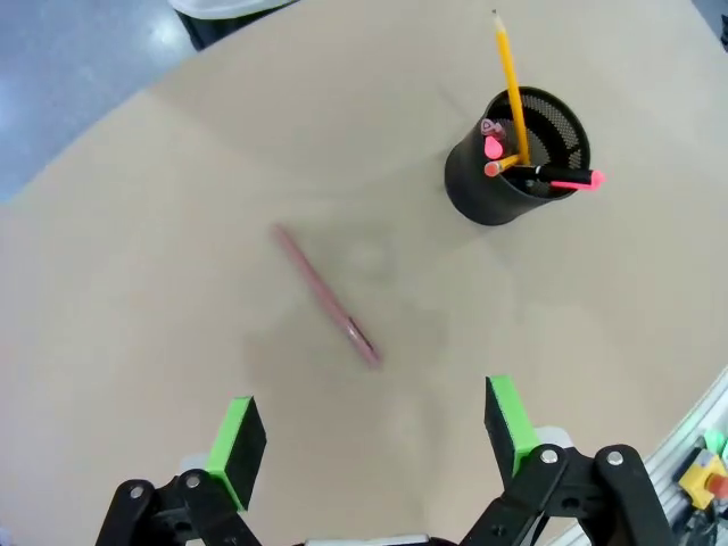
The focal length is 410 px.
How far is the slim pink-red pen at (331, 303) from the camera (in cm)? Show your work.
True size ≈ 14.2 cm
Opposite edges: (274, 228), (378, 366)
Apparent size = sqrt((378 - 274)^2 + (366 - 228)^2) = 173 px
Distance = focal length * true size / apparent size = 410 * 14.2 / 173 = 33.7 cm
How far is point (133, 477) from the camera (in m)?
0.315
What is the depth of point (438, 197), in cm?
34.5
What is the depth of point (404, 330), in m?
0.338
